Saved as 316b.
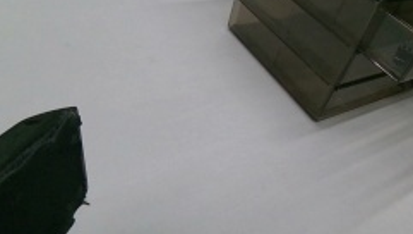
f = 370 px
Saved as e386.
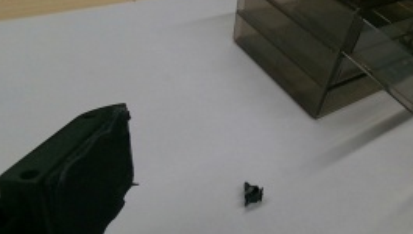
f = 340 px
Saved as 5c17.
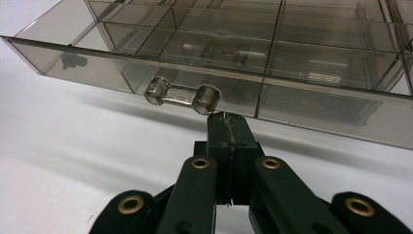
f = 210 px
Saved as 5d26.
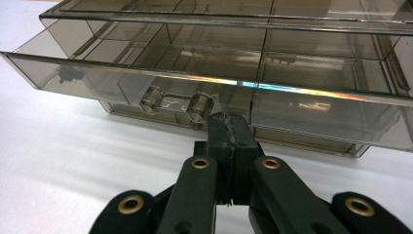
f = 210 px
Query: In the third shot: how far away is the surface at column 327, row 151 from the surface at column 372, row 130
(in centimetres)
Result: 8.1
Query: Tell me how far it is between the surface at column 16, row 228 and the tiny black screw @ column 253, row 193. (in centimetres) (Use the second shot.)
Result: 16.9
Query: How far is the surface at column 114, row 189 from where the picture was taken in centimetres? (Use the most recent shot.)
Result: 16.9
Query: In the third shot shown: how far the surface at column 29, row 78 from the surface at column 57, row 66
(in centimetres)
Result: 17.7
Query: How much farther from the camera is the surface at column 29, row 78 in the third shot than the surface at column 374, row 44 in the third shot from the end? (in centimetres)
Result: 4.0
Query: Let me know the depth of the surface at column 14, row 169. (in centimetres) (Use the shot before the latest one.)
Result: 17.7
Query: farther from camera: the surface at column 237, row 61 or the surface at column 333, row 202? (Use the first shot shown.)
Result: surface at column 237, row 61
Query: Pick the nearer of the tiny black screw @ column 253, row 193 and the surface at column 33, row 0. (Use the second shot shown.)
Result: tiny black screw @ column 253, row 193
